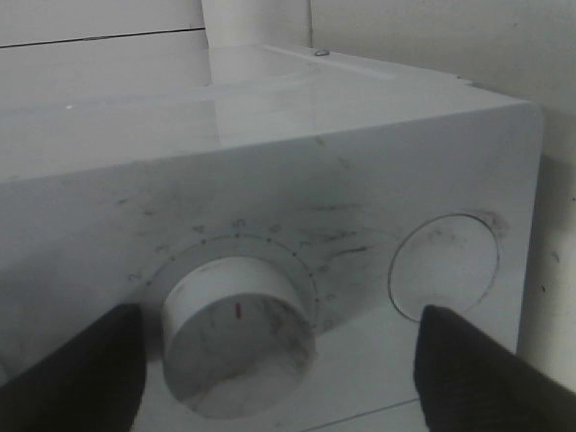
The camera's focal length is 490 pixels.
Align with the round flat button at pixel (443,269): left or right?
right
